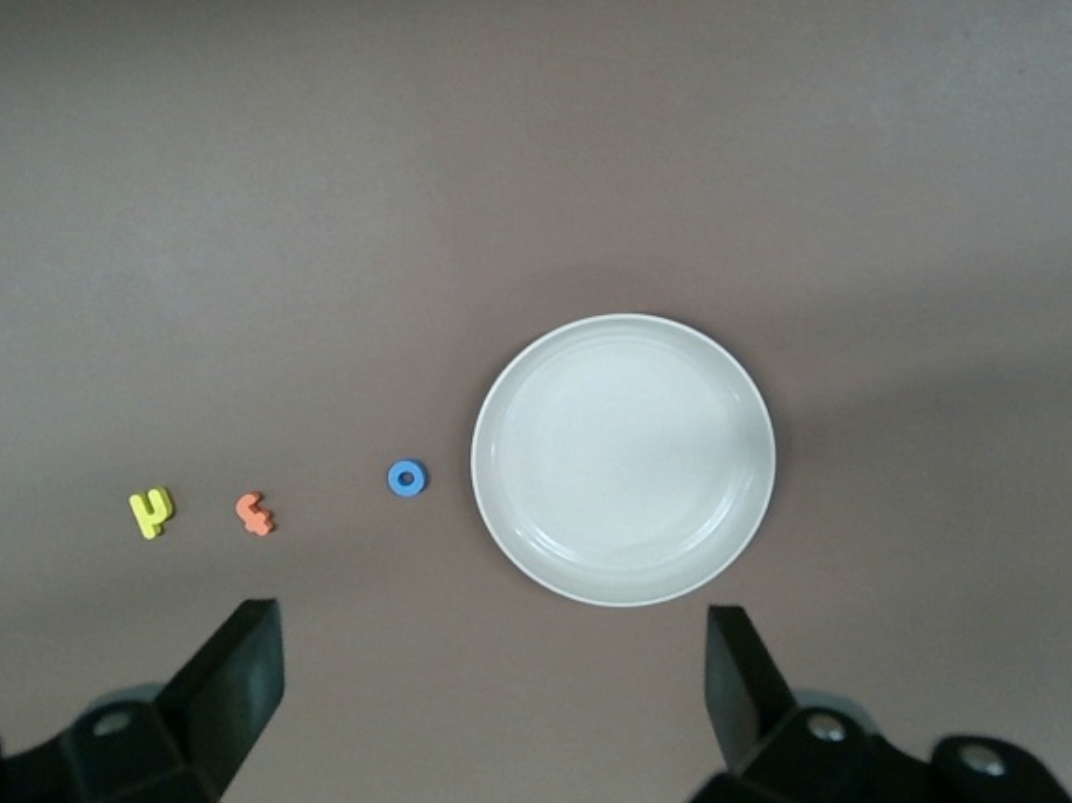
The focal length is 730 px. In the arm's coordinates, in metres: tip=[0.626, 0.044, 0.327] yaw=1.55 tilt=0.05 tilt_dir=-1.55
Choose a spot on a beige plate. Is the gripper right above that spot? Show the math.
Beige plate: at (620, 458)
Going straight down, the gripper lands at: (551, 389)
Gap right in the picture ≈ 0.046 m
Gap up in the picture ≈ -0.048 m
Picture right, in the arm's axes = (cos(yaw), sin(yaw)) = (cos(1.55), sin(1.55)) = (0.021, 1.000)
Picture up, in the arm's axes = (-sin(yaw), cos(yaw)) = (-1.000, 0.021)
Move = gap right × picture right + gap up × picture up = 0.046 × (0.021, 1.000) + (-0.048) × (-1.000, 0.021) = (0.049, 0.045) m
New position = tip + move = (0.626, 0.044) + (0.049, 0.045) = (0.675, 0.089) m
Length of the move = √(0.049² + 0.045²) = 0.067 m
Lined up (within 0.02 m)? 0.067 ≥ 0.02, so no
